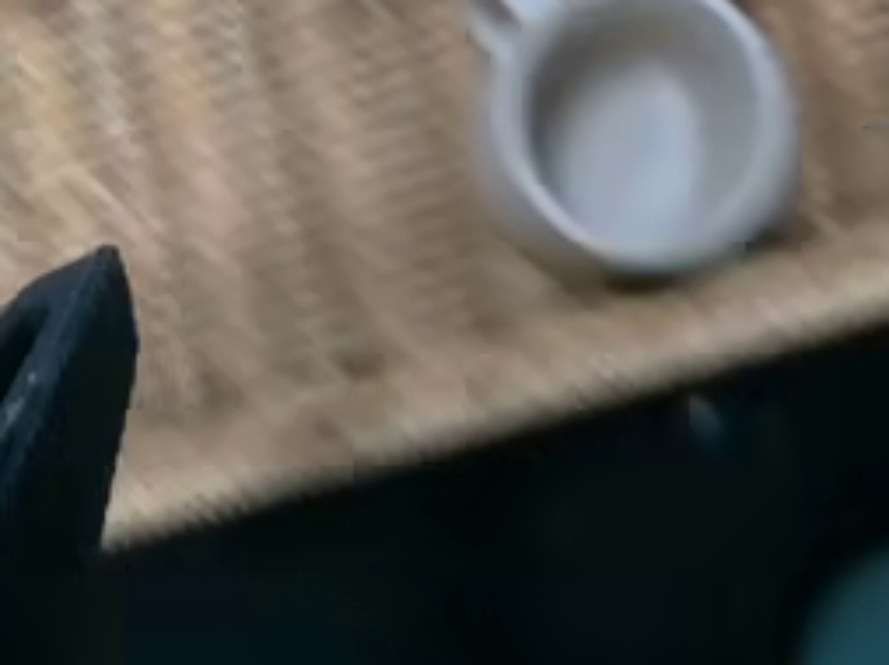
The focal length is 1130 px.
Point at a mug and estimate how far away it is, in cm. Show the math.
Location: (642, 117)
Endpoints: (485, 114), (788, 86)
Size in pixels = sqrt((788 - 485)^2 + (114 - 86)^2) = 304 px
Real size: about 5.8 cm
Depth = focal length * real size / size in pixels = 1130 * 5.8 / 304 = 21.6 cm
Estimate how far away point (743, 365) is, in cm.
26.1
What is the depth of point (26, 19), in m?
0.234
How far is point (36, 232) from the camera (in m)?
0.235
